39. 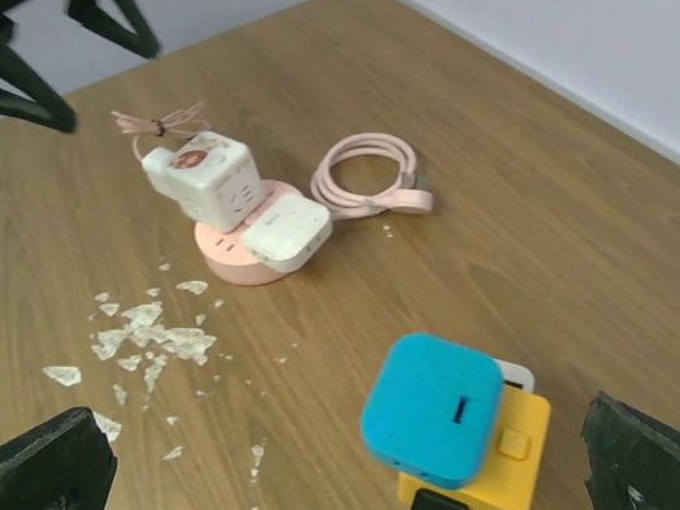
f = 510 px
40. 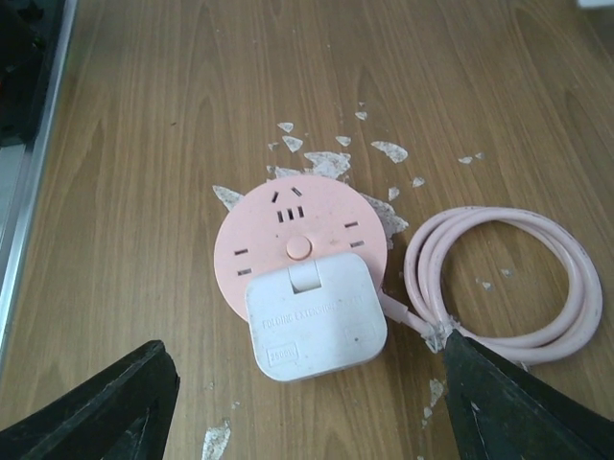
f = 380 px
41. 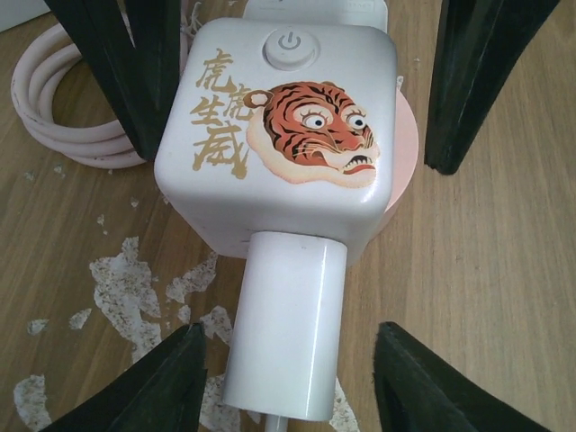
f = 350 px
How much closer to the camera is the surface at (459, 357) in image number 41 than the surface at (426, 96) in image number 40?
14.9 centimeters
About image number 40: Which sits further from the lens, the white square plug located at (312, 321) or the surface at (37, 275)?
The surface at (37, 275)
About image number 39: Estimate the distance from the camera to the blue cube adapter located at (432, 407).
Roughly 23.1 centimeters
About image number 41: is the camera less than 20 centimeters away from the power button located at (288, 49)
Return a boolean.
True
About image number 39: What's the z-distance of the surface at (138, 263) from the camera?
Roughly 46.4 centimeters
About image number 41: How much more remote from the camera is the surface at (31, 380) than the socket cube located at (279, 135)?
Roughly 6.5 centimeters
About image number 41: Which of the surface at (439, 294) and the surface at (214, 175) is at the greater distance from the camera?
The surface at (439, 294)
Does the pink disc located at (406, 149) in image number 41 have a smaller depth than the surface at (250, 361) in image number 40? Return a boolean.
True
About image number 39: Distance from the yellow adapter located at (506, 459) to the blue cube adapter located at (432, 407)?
Roughly 4.1 centimeters
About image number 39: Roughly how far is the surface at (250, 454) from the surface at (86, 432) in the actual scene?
Roughly 27.4 centimeters
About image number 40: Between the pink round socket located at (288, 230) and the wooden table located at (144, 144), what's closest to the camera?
The pink round socket
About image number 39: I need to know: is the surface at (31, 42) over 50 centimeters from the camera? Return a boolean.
True
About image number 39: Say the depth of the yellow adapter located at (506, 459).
Roughly 22.8 centimeters
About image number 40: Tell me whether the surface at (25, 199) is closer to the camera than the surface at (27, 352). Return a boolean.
False
